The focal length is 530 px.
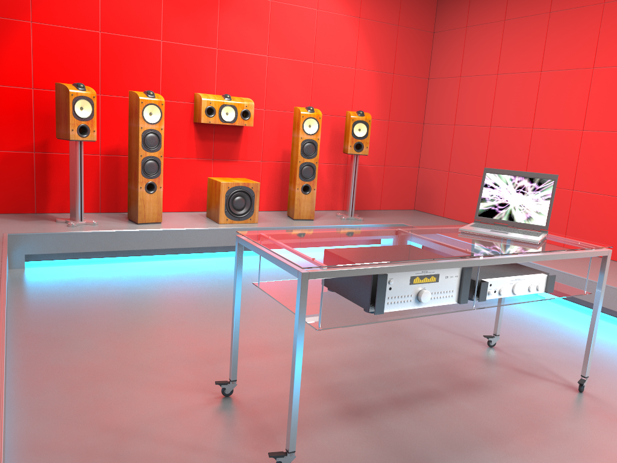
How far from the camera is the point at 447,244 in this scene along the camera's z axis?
83.5 inches

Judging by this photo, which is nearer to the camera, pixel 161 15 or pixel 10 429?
pixel 10 429

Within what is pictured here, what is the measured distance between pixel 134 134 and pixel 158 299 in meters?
1.55

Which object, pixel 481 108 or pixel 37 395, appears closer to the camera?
pixel 37 395

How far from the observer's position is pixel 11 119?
4.19 m

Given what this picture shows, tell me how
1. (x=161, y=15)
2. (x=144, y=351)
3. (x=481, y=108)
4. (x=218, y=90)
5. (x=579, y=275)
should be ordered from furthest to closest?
1. (x=481, y=108)
2. (x=218, y=90)
3. (x=161, y=15)
4. (x=579, y=275)
5. (x=144, y=351)

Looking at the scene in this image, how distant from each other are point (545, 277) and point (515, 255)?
0.27 m

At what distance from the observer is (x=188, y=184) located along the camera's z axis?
497 centimetres

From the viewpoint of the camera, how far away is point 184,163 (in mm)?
4912

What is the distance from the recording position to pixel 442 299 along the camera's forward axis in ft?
6.47

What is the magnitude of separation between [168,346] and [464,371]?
4.76ft

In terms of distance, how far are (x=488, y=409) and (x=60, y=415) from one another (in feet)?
5.57

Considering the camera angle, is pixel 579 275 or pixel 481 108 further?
pixel 481 108

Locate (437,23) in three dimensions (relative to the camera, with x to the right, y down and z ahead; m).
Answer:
(1.42, -2.30, 5.91)

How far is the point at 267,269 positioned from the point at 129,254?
1.12 metres

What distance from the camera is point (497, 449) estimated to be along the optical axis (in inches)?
77.1

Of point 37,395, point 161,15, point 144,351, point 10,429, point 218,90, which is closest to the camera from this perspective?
point 10,429

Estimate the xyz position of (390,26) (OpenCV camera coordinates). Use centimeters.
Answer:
(87, -218, 567)

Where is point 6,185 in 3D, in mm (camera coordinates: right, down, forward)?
(-2409, -363, 4268)

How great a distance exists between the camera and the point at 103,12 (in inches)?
171

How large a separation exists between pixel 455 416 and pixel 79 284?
2.49 metres

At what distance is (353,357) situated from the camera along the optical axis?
2.67 metres

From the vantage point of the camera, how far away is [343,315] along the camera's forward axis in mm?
1835
